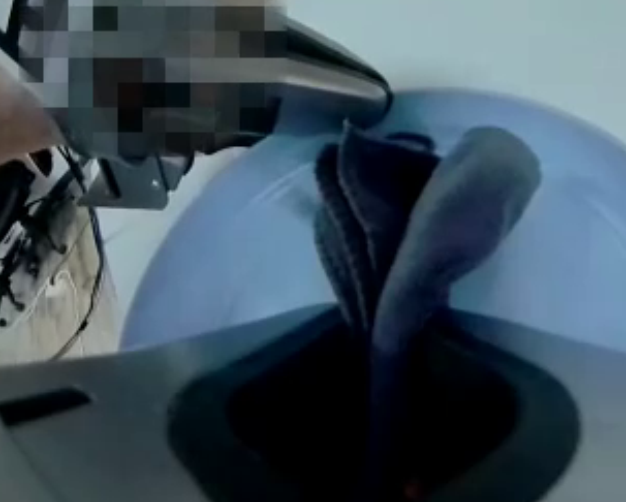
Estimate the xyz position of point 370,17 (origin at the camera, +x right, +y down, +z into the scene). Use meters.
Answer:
(0.049, -0.221, 0.239)

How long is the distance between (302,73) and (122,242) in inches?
8.57

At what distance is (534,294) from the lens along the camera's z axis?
11.8 centimetres

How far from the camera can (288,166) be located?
0.563ft

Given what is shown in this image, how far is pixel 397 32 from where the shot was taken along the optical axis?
215 millimetres

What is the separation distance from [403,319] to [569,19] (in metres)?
0.253

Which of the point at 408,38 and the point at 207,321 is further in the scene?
the point at 408,38

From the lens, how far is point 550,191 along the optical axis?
0.366ft

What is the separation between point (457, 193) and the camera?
9.3 centimetres

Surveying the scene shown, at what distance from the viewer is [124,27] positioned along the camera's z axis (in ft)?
0.290

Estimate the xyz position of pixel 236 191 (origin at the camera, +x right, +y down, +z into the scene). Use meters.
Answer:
(-0.043, -0.032, 0.173)

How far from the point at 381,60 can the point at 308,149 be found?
116 mm

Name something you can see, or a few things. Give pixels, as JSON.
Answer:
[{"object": "cloth", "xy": [416, 213]}]

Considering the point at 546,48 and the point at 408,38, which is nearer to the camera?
the point at 546,48

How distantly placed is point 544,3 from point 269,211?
0.895ft

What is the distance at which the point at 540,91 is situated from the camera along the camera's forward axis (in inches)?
5.57

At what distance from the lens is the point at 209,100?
116mm

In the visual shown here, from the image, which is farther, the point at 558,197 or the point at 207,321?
the point at 207,321
